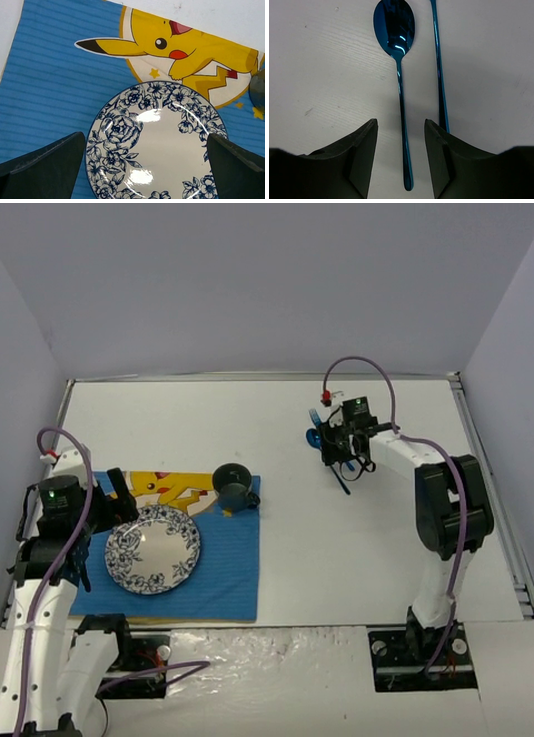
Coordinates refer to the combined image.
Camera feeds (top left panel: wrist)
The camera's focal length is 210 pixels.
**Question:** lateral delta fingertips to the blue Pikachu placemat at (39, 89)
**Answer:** Left 15.7cm

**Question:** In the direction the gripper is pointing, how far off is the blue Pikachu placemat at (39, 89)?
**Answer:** Around 12.8cm

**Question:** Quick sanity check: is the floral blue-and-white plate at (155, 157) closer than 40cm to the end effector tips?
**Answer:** Yes

